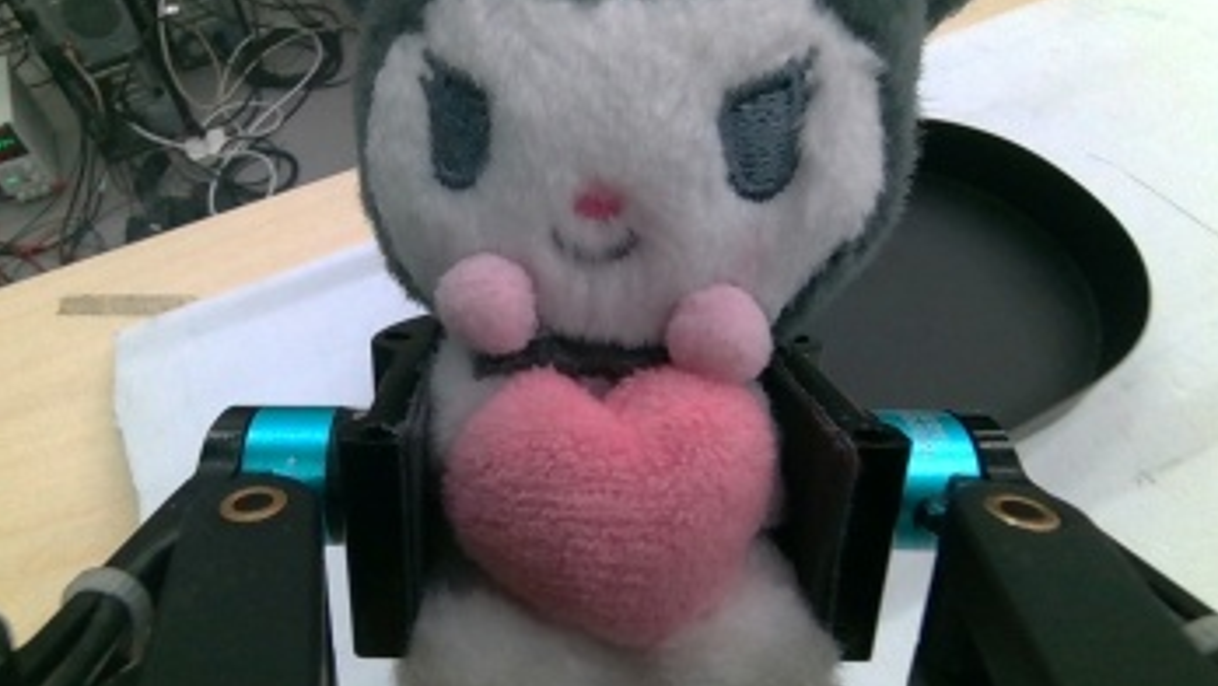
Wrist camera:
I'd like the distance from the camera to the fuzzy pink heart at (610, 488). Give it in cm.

6.6 cm

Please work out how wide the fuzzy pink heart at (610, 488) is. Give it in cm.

2.9 cm

